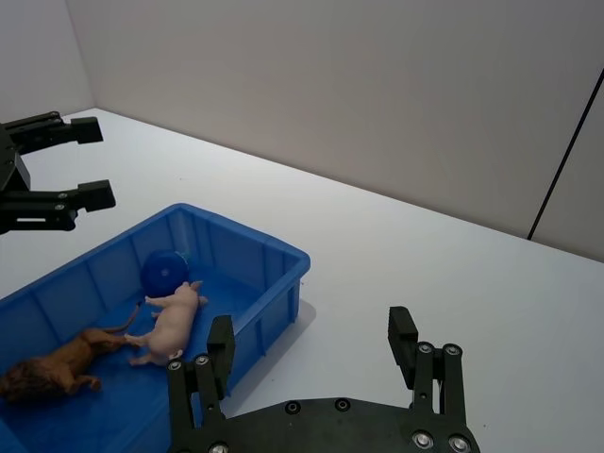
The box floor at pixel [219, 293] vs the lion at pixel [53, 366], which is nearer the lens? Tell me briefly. Closer: the lion
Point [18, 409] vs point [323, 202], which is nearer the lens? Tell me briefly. Closer: point [18, 409]
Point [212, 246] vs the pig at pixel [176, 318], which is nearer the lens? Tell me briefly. Closer: the pig at pixel [176, 318]
